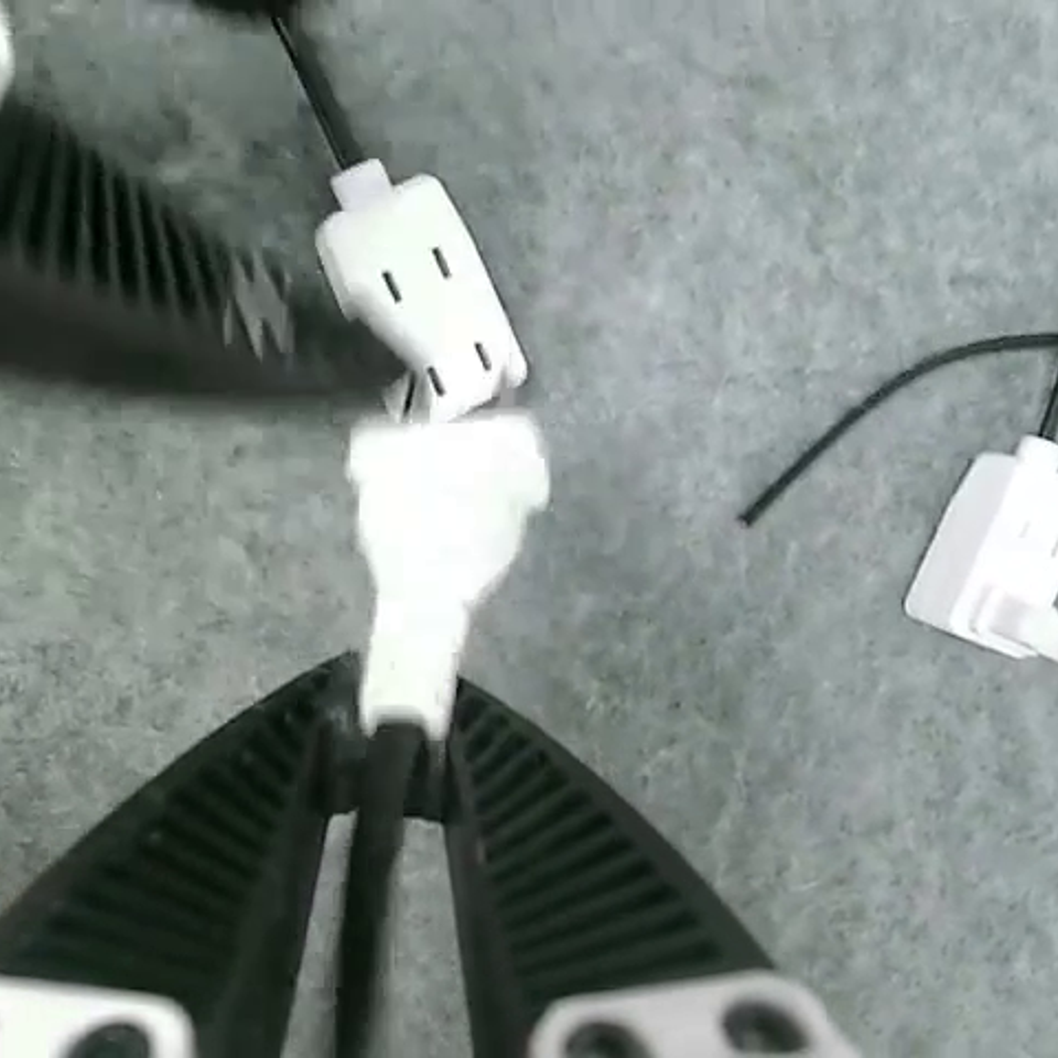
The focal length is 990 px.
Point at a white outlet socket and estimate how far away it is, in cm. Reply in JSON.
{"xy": [422, 296], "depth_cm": 20.2}
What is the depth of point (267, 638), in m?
0.22
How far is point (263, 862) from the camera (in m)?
0.09
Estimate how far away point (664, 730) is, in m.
0.25
